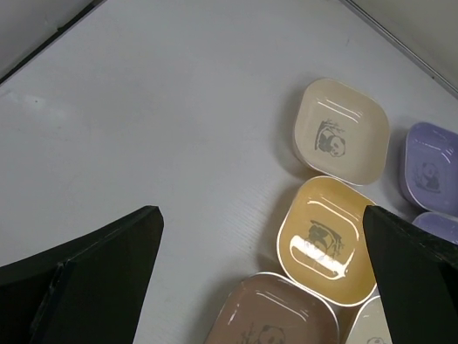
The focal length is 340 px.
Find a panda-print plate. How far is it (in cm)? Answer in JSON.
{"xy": [275, 332], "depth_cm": 39.3}
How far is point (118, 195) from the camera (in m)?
0.376
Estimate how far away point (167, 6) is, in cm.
46.5
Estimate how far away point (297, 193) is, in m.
0.419
